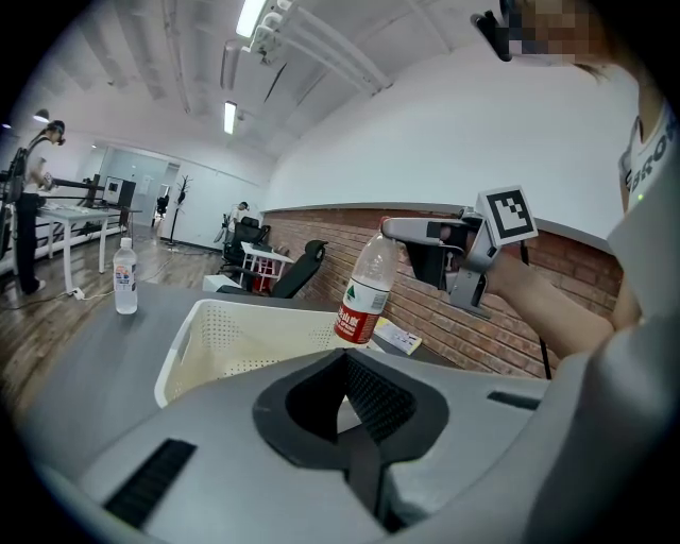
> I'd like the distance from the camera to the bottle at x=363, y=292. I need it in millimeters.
Looks like 226 mm.
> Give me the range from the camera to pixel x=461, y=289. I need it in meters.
0.175 m or so.
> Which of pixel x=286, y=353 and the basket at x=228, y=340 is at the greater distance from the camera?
That's pixel x=286, y=353.
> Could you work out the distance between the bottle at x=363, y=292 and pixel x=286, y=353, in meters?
They're about 0.298 m apart.
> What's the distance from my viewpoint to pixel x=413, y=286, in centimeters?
Roughly 83.8 cm.
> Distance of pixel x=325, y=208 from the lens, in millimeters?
1619 mm from the camera.
